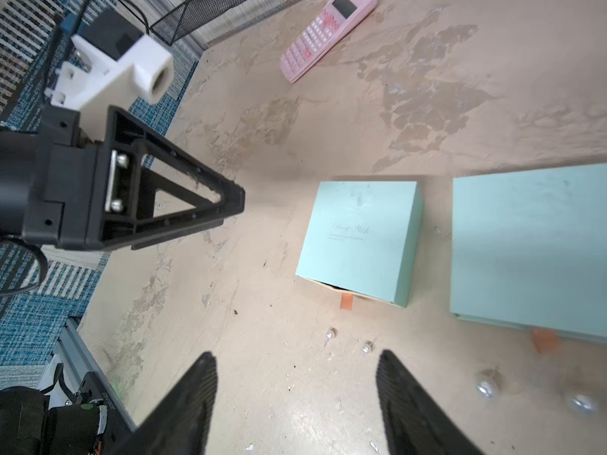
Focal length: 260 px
Query: For the log: distance between the spot at pixel 251,95 and the spot at pixel 516,207, in m? Tell me briefly.
Result: Roughly 0.436m in a straight line.
Query: What's the z-distance of the spot at pixel 370,376 from the camera, in m? Tell me briefly.
Result: Estimated at 0.216m.
Query: between the spot at pixel 516,207 and the spot at pixel 58,397 which is further from camera
Answer in a sentence.
Result: That would be the spot at pixel 58,397.
Query: How far off is the spot at pixel 312,72 from whoever took this picture, in m? Answer in a sentence.
Result: It's 0.393m away.
Query: At what distance from the camera does the spot at pixel 381,399 appear, in m? Answer in a sentence.
Result: That's 0.094m.
Query: Can you tell how far the spot at pixel 114,404 is from the camera, in m? Tell me briefly.
Result: About 0.380m.
